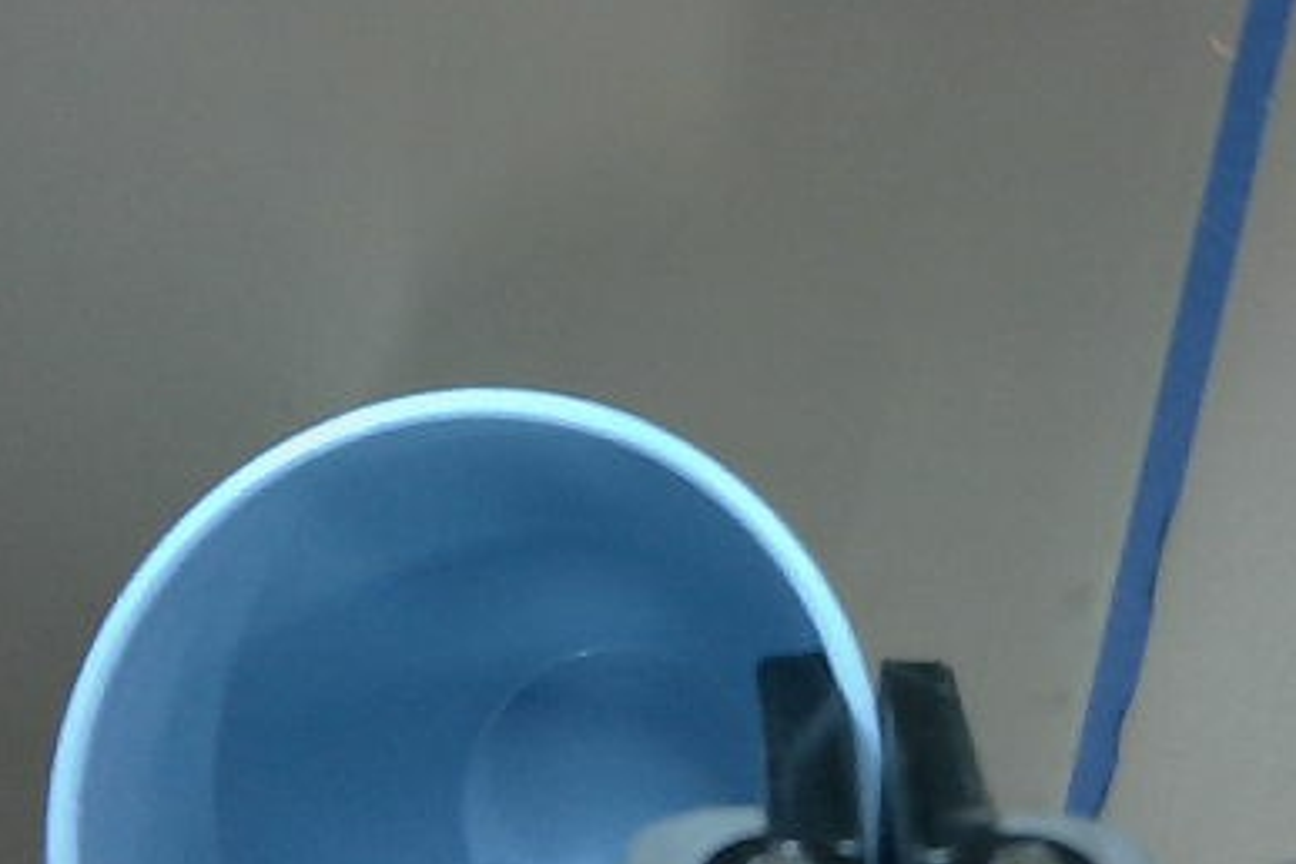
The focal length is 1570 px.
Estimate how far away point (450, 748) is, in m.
0.232
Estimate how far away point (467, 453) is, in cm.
18.1
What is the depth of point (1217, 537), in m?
0.296
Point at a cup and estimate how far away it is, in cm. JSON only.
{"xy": [457, 637], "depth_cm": 22.1}
